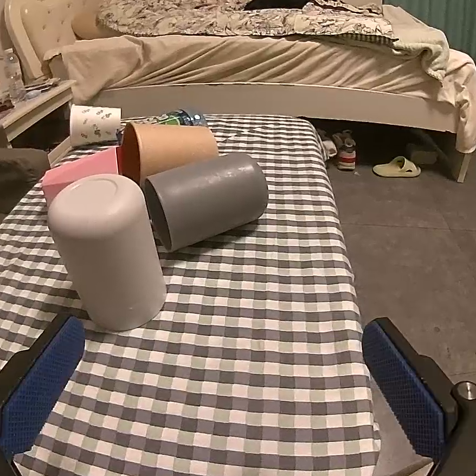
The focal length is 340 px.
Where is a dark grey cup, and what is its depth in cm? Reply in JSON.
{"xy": [206, 200], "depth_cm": 28.2}
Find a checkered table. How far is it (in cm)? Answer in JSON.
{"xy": [213, 371], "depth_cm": 21.0}
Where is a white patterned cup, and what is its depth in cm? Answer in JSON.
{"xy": [95, 123], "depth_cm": 47.6}
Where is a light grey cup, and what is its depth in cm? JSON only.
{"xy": [108, 251], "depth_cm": 19.9}
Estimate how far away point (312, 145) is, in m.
0.473
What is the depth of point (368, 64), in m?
1.131
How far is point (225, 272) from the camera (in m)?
0.285
